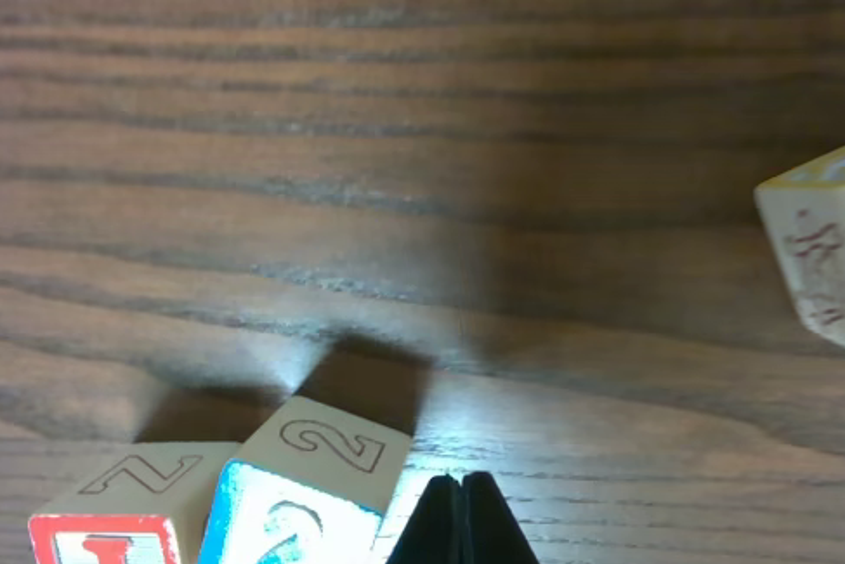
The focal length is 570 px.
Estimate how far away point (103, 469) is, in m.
0.120
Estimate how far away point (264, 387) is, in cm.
12.7
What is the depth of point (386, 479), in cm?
10.7
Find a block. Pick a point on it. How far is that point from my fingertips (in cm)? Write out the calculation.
Where the fingertips would meet: pixel (451, 516), depth ≈ 9.5 cm
Block: pixel (309, 478), depth ≈ 10.0 cm
Forward = object depth − fingertip depth = 10.0 − 9.5 = 0.5 cm
Right of the fingertips ≈ -2.5 cm
Down from the fingertips ≈ -0.5 cm
Distance = √(forward² + right² + down²) = √(0.5² + (-2.5)² + (-0.5)²) = 2.6 cm
